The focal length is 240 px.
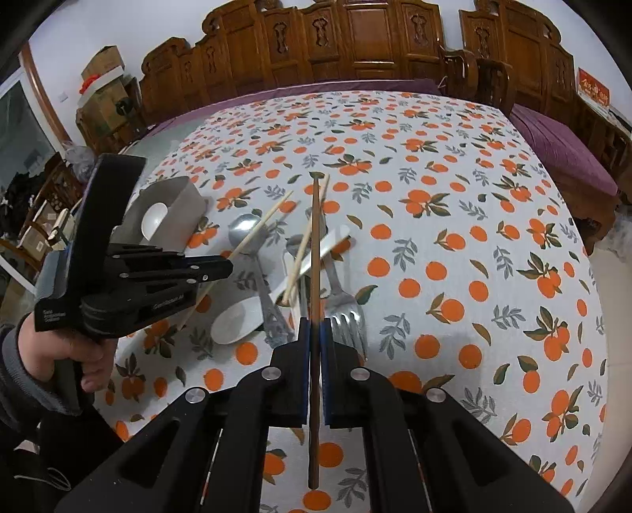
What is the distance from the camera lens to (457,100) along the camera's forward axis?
0.428m

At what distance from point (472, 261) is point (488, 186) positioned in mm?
138

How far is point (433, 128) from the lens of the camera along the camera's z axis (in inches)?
13.69

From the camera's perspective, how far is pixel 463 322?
0.565 ft

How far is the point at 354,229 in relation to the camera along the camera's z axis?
9.71 inches

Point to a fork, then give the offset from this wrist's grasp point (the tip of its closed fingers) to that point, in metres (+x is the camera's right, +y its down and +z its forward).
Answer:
(348, 316), offset (0.025, 0.001, 0.053)

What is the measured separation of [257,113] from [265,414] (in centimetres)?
65.3

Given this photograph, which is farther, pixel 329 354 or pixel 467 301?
pixel 467 301

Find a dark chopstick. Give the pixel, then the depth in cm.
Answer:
(315, 253), 15.0 cm

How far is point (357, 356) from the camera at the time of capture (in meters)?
0.094

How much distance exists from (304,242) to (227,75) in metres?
1.487

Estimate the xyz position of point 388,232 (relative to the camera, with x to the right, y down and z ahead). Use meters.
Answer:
(0.075, -0.035, 0.237)

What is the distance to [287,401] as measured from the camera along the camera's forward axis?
7.1 centimetres

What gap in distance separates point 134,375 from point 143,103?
2.176 meters

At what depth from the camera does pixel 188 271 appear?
0.568ft

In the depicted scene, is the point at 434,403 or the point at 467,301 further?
the point at 467,301

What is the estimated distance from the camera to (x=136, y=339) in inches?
8.73

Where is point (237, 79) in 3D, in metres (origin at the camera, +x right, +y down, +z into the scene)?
(-0.456, -1.106, 1.066)

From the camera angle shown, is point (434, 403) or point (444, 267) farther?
point (444, 267)
